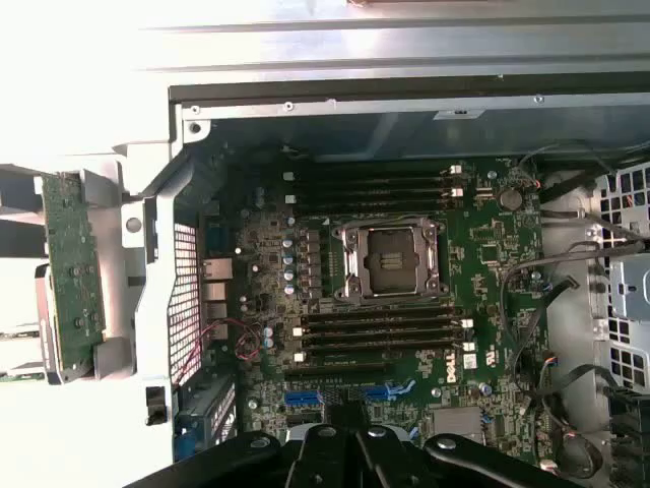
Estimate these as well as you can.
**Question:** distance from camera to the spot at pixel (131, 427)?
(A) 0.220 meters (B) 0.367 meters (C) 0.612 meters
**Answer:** (B) 0.367 meters

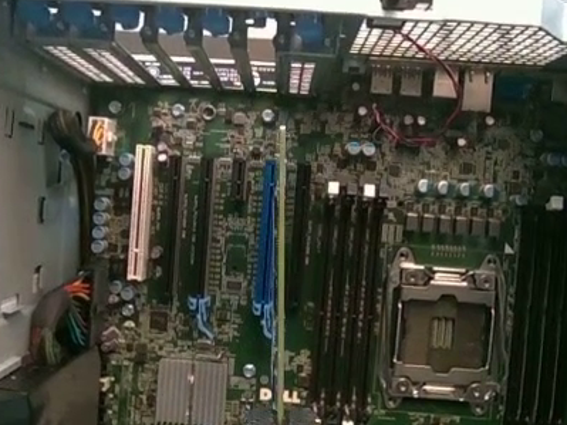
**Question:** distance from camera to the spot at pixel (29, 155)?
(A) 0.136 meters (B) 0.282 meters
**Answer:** (B) 0.282 meters

